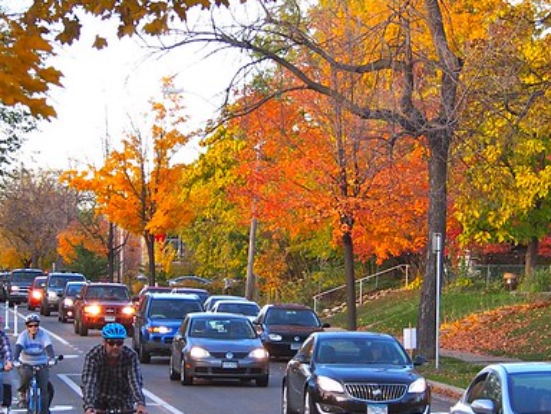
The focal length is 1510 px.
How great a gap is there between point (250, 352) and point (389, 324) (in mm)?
20715

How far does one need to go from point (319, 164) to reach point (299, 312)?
6874 millimetres

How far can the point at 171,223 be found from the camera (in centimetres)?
7441

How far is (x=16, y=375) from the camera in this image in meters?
36.2

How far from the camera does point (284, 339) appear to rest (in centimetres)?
4236

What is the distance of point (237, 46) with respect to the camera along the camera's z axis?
30638 mm

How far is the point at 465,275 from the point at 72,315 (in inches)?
642

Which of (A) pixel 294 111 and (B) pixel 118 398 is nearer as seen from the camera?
(B) pixel 118 398

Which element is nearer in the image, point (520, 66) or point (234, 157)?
point (520, 66)

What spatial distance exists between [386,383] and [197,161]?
50894 millimetres

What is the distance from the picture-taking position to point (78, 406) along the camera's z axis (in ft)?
97.6

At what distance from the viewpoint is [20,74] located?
7.77 metres

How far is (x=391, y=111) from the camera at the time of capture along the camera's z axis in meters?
35.3

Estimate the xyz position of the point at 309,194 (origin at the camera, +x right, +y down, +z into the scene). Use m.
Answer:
(1.08, -0.39, 48.22)

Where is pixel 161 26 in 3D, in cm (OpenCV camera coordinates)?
(-94, -148, 1241)

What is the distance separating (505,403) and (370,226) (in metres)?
33.5

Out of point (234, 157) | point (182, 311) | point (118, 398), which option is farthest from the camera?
point (234, 157)

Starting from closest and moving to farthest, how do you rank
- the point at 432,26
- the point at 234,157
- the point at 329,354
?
the point at 329,354 < the point at 432,26 < the point at 234,157

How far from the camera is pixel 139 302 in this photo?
150 ft

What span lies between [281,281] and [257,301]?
2460 millimetres

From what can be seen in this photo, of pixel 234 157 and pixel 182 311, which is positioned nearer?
pixel 182 311

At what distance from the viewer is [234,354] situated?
34.5m

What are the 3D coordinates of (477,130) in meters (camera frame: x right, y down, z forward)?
(4.87, -1.86, 36.52)
